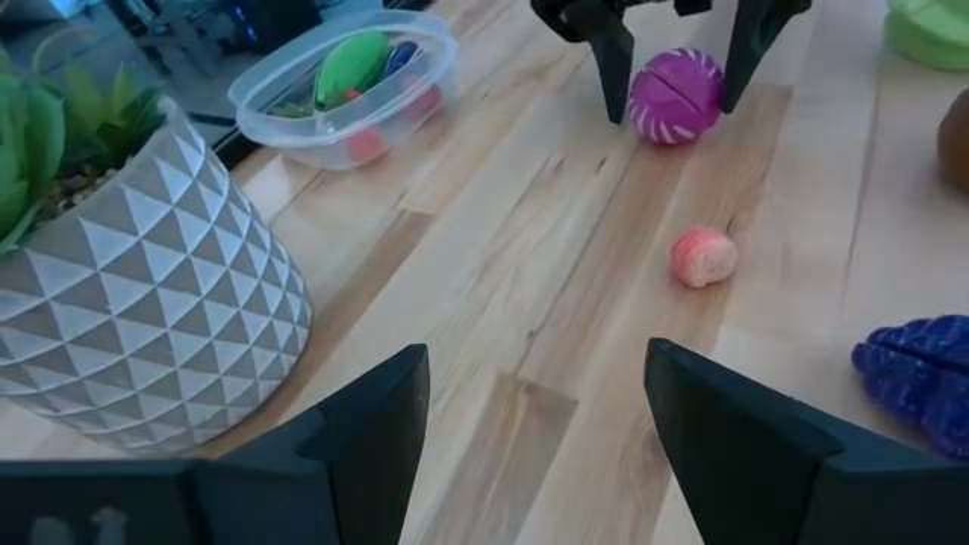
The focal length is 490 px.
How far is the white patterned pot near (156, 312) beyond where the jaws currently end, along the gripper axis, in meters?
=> 0.078 m.
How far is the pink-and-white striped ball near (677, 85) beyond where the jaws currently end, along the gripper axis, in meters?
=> 0.208 m.
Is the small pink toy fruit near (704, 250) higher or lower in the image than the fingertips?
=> Higher.
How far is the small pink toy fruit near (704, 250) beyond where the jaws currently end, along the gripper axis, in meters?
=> 0.116 m.
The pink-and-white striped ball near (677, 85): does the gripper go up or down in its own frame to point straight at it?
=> Up.
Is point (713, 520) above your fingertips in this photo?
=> No.
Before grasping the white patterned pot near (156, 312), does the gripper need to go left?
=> Yes.
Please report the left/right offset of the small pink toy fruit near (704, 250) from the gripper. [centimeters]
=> 8.7 cm to the right.
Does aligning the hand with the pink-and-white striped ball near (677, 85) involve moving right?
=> Yes.
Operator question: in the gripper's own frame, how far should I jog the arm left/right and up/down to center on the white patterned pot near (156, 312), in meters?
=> 0.141 m to the left, 0.023 m down.
